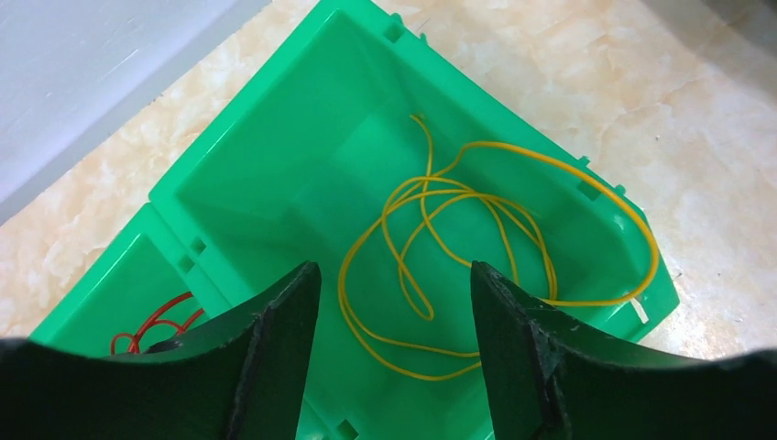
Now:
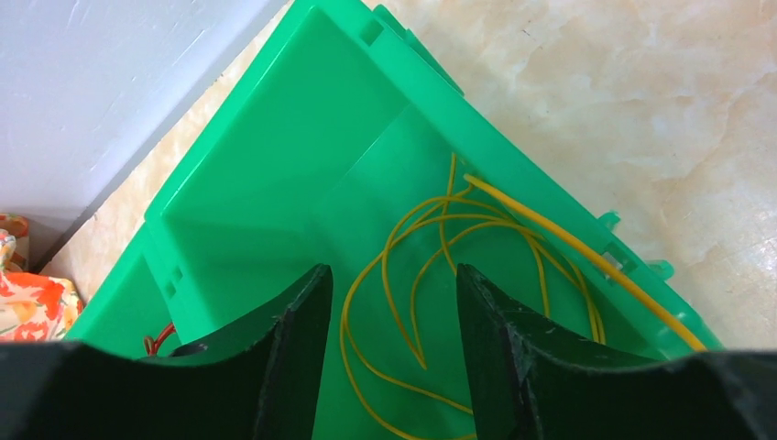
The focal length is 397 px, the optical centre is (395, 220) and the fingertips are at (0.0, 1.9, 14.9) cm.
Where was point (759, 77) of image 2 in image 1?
[616, 117]
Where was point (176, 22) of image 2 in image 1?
[108, 39]
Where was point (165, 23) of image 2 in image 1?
[95, 39]
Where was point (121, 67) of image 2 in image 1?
[35, 81]
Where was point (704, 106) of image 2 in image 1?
[585, 135]
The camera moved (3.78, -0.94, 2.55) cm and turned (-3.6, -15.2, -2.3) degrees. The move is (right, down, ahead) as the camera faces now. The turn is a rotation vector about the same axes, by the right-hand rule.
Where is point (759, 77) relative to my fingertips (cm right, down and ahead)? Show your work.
Match in image 1: (616, 117)
Lens distortion: small
Corrected for the turn = (616, 117) rotated by (3.6, 15.2, 2.3) degrees = (796, 77)
Parallax in x = 796 - 759 = 37 px
Pixels from centre = 796 - 395 = 401 px
Depth = (focal length * move right - pixels from centre * move ahead) / parallax = (397 * 3.78 - 401 * 2.55) / 37 = (1500.66 - 1022.55) / 37 = 478.11 / 37 = 12.9 cm
Right of the camera ~ 12.0 cm
Down from the camera ~ -4.7 cm
From the fingertips = (right, down, depth) - fingertips = (12.0, -4.7, 12.9) - (0.0, 1.9, 14.9) = (12.0, -6.6, -2.0) cm
Between the fingers? no
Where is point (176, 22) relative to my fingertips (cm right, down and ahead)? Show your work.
Match in image 1: (108, 39)
Lens distortion: small
Corrected for the turn = (108, 39) rotated by (3.6, 15.2, 2.3) degrees = (246, 27)
Parallax in x = 246 - 176 = 70 px
Pixels from centre = 246 - 395 = -149 px
Depth = (focal length * move right - pixels from centre * move ahead) / parallax = (397 * 3.78 - (-149) * 2.55) / 70 = (1500.66 - (-379.95)) / 70 = 1880.61 / 70 = 26.9 cm
Right of the camera ~ -15.0 cm
Down from the camera ~ -13.6 cm
From the fingertips = (right, down, depth) - fingertips = (-15.0, -13.6, 26.9) - (0.0, 1.9, 14.9) = (-15.0, -15.5, 12.0) cm
Between the fingers? no
